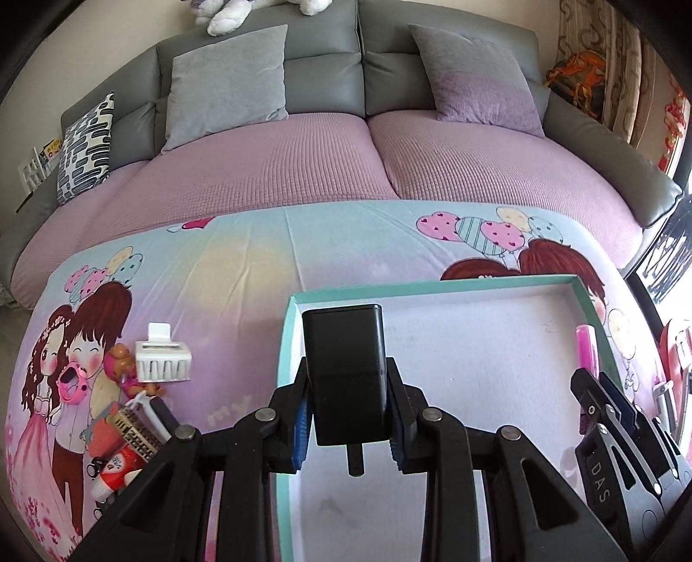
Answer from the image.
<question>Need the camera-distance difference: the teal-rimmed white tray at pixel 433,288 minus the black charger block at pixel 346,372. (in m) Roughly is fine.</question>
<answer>0.12</answer>
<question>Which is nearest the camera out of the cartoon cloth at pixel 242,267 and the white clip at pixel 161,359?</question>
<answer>white clip</answer>
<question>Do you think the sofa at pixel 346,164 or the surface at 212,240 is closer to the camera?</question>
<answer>surface at 212,240</answer>
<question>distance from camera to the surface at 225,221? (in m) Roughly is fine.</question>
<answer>0.33</answer>
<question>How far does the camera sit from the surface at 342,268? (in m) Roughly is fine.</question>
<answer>0.26</answer>
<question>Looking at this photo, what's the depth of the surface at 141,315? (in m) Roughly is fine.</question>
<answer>0.24</answer>
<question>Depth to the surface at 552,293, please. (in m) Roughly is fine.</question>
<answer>0.22</answer>
